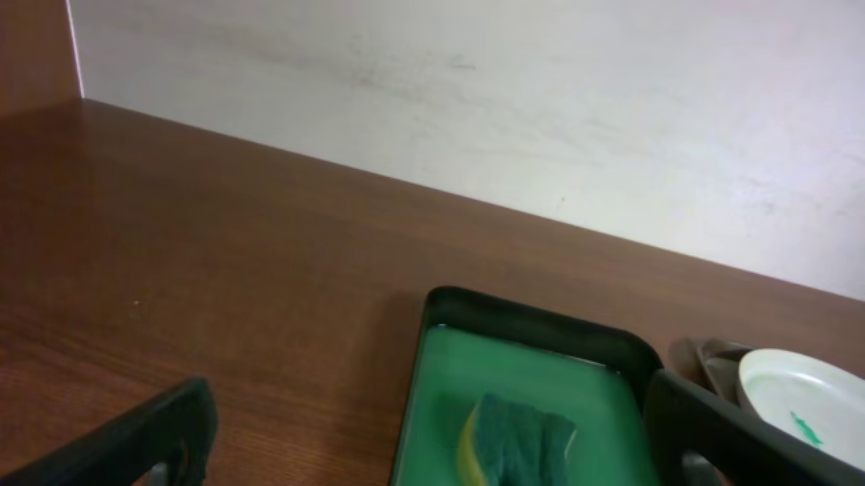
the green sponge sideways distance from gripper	4.9 centimetres right
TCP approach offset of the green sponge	11.0 centimetres
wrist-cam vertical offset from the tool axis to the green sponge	14.5 centimetres down
